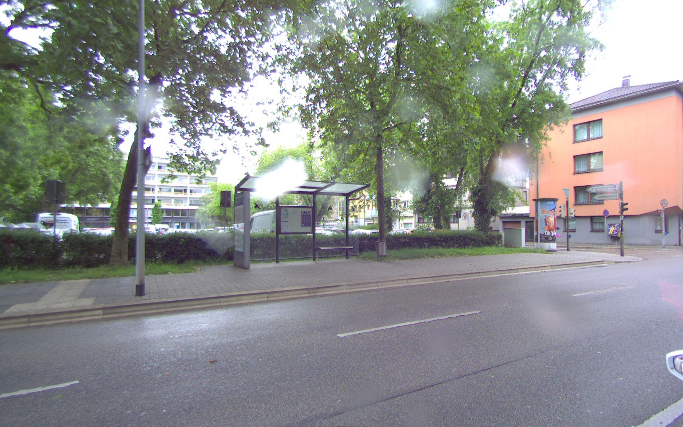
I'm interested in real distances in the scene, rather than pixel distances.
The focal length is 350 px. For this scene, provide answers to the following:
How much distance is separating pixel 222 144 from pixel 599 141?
3283 centimetres

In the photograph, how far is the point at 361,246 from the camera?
17.2m

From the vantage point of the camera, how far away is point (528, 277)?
33.7 feet

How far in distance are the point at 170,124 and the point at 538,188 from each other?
33.5 m

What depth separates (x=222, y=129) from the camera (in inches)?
455

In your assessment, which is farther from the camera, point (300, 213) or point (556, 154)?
point (556, 154)

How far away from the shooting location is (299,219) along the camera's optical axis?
43.8 feet

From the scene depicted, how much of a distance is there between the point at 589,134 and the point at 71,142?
133 ft

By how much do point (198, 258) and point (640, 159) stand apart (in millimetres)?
33679

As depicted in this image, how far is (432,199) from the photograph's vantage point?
25404 millimetres

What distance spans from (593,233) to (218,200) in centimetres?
3230

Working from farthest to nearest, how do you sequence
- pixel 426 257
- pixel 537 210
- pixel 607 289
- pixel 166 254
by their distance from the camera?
pixel 537 210
pixel 426 257
pixel 166 254
pixel 607 289

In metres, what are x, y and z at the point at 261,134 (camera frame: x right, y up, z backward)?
(-3.31, 3.13, -13.99)

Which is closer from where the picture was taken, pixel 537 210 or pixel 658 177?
pixel 537 210

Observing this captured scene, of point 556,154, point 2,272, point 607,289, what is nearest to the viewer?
point 607,289

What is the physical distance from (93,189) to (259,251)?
163ft

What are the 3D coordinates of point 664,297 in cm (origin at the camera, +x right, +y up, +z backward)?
(658, -160, -719)

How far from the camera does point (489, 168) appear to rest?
69.3 ft

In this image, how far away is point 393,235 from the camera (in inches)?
733

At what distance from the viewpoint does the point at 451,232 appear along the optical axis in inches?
787

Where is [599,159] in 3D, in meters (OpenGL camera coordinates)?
(22.35, 4.72, -30.61)

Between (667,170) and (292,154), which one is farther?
(292,154)

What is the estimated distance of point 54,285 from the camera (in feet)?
25.0
